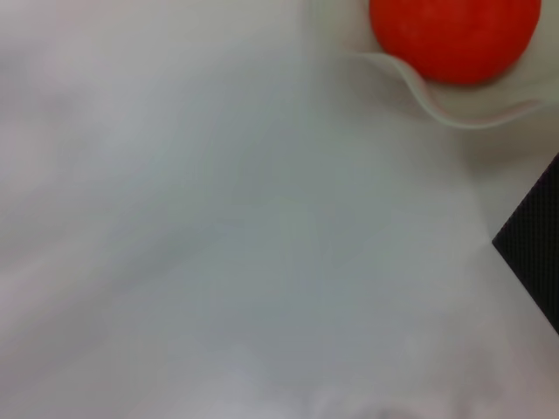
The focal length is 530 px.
Relative to the camera, the spot at column 386, row 16 sits at a depth of 27.1 cm.
Relative to the camera, the pen holder at column 534, row 253 sits at a depth of 22.6 cm.
Relative to the camera, the spot at column 422, row 352 sits at a depth of 23.7 cm.
Relative to the camera, the spot at column 111, row 208 sits at a depth of 28.1 cm.
